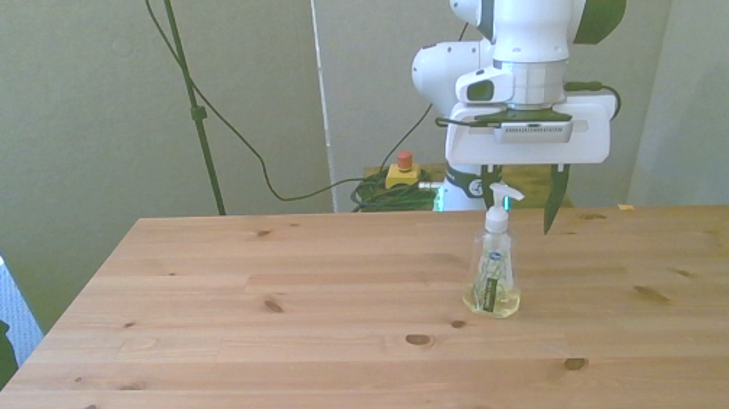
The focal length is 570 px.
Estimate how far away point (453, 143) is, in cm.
69.7
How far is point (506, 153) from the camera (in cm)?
69.6
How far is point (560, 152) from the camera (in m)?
0.688
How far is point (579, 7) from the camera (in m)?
0.672
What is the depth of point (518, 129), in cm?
68.4
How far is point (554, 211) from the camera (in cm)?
73.1
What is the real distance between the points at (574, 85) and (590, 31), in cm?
8.4
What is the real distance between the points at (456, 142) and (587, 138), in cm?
15.6
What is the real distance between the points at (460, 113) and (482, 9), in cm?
12.4
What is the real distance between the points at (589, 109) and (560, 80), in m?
0.053
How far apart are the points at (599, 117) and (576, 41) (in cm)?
11.7
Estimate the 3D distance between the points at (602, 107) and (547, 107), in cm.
6.3
